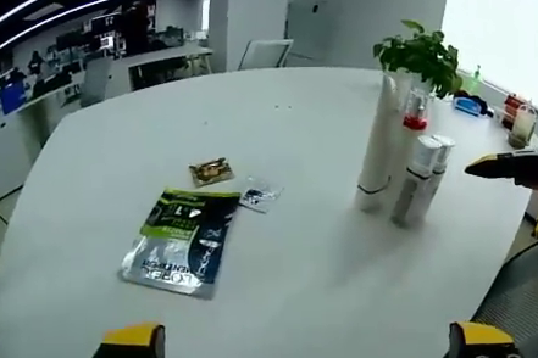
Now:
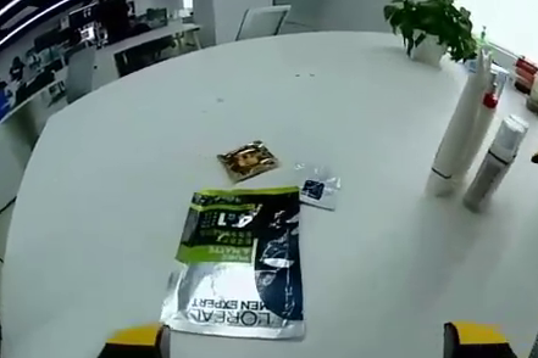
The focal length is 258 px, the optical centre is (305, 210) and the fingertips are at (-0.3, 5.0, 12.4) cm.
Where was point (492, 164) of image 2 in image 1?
[409, 180]
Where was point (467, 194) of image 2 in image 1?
[394, 210]
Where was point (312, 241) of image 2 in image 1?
[242, 234]
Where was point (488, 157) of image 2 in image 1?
[406, 173]
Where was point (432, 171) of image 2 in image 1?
[358, 187]
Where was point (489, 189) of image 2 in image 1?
[413, 205]
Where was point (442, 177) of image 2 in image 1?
[365, 192]
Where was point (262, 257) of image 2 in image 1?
[198, 238]
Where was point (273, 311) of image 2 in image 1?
[195, 274]
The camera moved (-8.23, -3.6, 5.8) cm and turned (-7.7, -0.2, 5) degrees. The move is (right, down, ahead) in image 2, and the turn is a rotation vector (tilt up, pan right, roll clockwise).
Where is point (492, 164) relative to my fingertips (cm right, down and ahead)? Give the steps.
In image 1: (409, 180)
Lens distortion: too large to triangulate
Depth ≈ 22.2 cm
Right of the camera ≈ 20.2 cm
Down from the camera ≈ -4.9 cm
Offset = (right, down, depth) − fingertips = (20.2, -4.9, 22.2) − (-0.3, 5.0, 12.4) = (20.5, -9.9, 9.8) cm
Would closing now pinch that exact spot? no
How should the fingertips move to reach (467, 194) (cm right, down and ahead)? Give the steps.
In image 1: (394, 210)
Lens distortion: too large to triangulate
Depth ≈ 27.3 cm
Right of the camera ≈ 20.1 cm
Down from the camera ≈ -2.0 cm
Offset = (right, down, depth) − fingertips = (20.1, -2.0, 27.3) − (-0.3, 5.0, 12.4) = (20.4, -7.0, 14.9) cm
Would closing now pinch that exact spot? no
